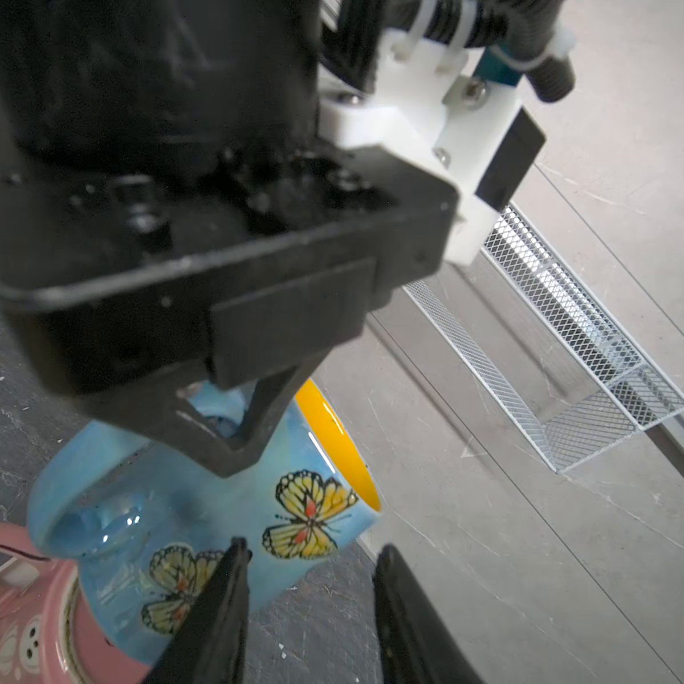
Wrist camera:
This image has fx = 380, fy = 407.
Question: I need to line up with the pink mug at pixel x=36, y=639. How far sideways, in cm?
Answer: left 12.0

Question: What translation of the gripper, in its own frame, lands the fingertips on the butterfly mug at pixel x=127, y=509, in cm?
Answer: left 6.7 / down 2.0 / forward 3.2

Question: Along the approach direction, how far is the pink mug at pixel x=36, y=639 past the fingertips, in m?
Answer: 0.029

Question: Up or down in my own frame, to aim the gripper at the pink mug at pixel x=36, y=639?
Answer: down

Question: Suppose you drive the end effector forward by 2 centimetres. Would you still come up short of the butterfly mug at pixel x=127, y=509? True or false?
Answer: true

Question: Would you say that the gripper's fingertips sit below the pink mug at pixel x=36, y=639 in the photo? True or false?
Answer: false

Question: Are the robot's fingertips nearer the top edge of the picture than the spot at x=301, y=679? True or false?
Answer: true

